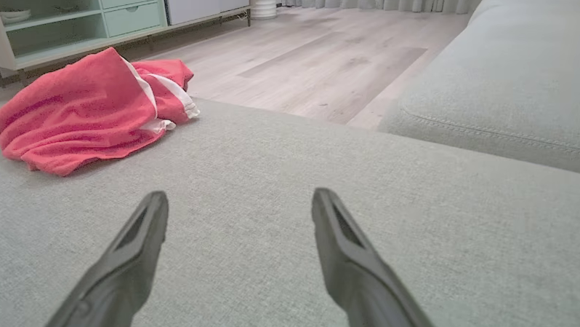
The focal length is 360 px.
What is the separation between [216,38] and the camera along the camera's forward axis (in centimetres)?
262.9

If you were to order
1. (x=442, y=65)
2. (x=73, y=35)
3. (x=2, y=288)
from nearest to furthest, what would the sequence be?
(x=2, y=288) → (x=442, y=65) → (x=73, y=35)

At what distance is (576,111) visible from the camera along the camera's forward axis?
50.3cm

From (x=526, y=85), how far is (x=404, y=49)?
1.773 meters

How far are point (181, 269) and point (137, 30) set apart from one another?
7.358ft

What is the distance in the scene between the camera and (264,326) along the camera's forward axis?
0.183 metres

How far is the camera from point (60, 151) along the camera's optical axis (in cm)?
31.6

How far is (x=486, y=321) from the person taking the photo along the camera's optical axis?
7.41 inches

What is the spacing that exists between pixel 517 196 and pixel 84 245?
1.045ft

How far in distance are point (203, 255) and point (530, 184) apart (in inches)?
10.36

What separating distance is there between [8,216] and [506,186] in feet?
1.319

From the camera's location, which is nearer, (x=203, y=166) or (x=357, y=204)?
(x=357, y=204)

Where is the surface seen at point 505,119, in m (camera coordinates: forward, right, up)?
(0.511, 0.278, 0.056)

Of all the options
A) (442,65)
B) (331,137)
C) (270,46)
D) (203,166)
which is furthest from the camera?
(270,46)

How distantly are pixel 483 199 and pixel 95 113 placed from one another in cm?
34.9

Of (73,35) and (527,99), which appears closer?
(527,99)

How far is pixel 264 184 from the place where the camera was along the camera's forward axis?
0.960ft

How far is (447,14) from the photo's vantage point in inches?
127.35

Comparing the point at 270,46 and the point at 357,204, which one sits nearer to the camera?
the point at 357,204

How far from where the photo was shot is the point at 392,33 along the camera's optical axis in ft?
8.662

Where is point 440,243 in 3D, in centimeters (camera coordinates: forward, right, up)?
(23.6, 9.2, -5.0)

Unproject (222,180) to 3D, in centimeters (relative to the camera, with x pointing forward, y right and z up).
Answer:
(29.7, -5.7, -1.5)

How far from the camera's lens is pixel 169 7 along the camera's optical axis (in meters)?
2.233
